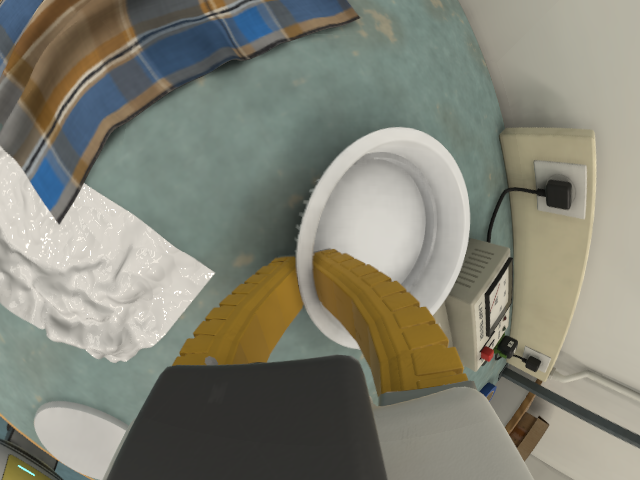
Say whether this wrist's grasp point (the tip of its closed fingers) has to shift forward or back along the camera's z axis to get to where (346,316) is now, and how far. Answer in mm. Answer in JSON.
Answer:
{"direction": "back", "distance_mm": 48}

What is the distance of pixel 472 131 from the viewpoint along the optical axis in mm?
267

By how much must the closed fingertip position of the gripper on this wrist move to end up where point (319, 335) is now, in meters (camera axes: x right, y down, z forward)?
(0.007, 0.061, 0.049)

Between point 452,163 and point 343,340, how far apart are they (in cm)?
15.7

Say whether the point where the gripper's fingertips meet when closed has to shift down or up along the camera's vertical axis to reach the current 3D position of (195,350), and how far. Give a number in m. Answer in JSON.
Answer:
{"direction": "down", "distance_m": 0.019}

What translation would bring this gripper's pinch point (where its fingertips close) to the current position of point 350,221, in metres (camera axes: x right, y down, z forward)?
(0.031, -0.036, 0.030)

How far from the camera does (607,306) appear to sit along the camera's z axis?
287mm

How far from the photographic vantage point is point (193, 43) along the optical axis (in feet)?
0.393

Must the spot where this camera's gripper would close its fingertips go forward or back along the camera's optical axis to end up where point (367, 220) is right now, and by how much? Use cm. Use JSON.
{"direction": "forward", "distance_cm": 3.7}

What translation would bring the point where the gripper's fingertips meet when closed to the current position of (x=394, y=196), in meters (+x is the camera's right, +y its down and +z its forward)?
(0.070, -0.058, 0.044)

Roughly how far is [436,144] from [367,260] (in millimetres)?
108

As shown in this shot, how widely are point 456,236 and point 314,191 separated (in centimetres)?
15.0

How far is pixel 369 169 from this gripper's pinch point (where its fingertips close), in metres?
0.093

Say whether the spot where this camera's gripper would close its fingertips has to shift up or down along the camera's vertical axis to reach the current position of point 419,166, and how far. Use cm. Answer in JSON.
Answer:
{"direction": "up", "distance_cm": 8.2}

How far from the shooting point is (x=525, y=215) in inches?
13.09

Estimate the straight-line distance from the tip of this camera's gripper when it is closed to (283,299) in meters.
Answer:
0.038

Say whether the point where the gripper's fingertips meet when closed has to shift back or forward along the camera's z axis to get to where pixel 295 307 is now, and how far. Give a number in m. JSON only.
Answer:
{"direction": "back", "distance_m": 0.023}

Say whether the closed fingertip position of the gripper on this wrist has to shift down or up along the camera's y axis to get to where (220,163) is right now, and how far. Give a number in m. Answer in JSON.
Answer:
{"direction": "up", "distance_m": 0.070}

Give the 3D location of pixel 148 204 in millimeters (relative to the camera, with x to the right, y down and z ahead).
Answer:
(-105, -22, 135)

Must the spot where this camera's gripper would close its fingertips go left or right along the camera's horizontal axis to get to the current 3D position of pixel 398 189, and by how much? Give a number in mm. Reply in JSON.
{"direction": "right", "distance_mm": 74}
